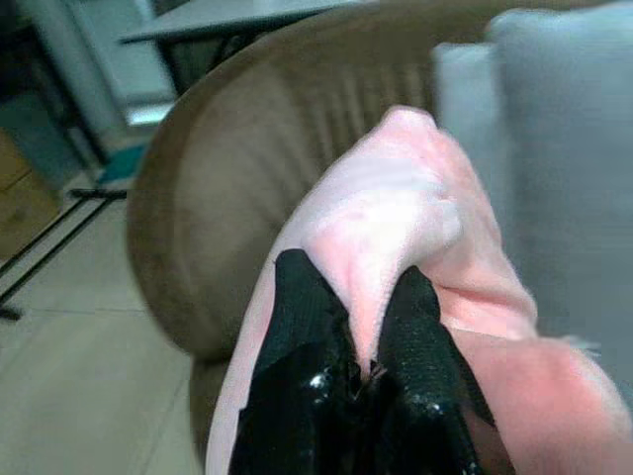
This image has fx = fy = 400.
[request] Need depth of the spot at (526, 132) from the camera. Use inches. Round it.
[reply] 12 in
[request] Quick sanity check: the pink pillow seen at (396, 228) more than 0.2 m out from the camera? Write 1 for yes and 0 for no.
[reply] 0
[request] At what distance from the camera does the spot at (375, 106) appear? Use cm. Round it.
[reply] 61 cm
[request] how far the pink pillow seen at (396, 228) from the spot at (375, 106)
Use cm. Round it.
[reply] 58 cm
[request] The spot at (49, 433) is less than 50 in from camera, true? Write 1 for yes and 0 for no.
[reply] 1
